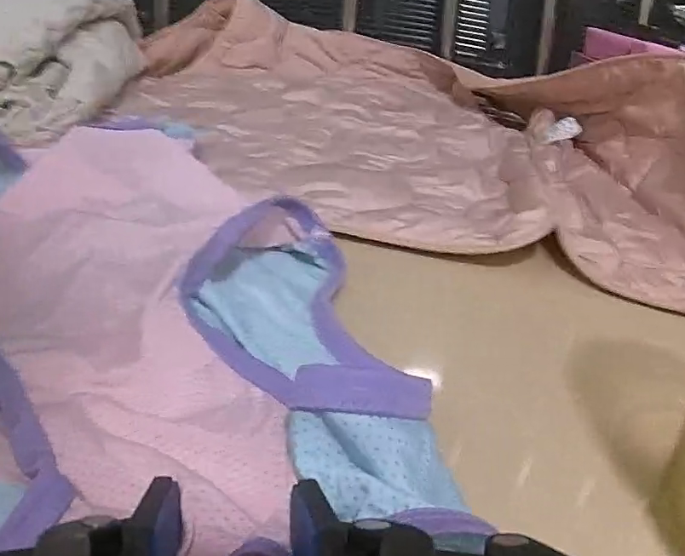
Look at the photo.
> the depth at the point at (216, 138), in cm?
It's roughly 47.7 centimeters from the lens.
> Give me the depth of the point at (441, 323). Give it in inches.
Somewhere near 10.8 inches.
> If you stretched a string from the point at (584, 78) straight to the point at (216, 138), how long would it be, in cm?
It's about 33.9 centimeters.
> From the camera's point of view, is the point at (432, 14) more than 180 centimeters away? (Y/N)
N
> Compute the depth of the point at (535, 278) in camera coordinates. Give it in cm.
Looks like 32.8 centimeters.
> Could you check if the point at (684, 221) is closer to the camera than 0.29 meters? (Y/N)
N
